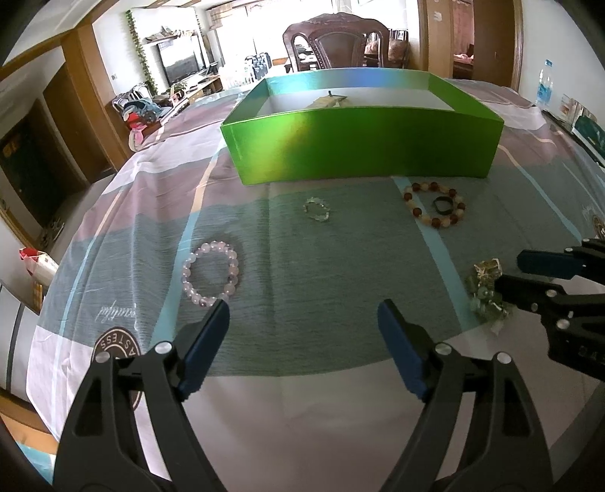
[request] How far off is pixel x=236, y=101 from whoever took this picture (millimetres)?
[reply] 485
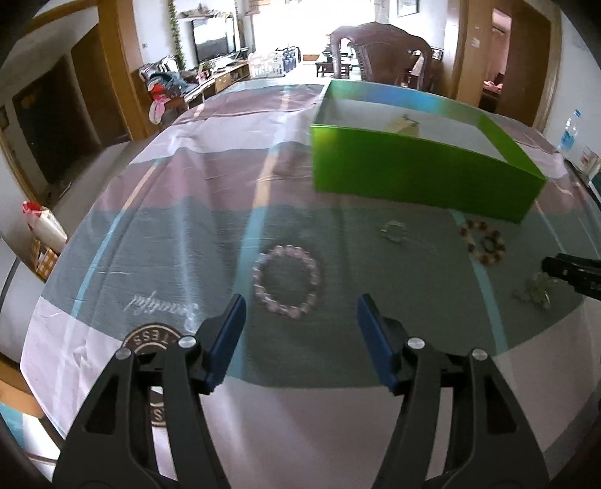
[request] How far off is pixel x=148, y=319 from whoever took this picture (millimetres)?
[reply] 151
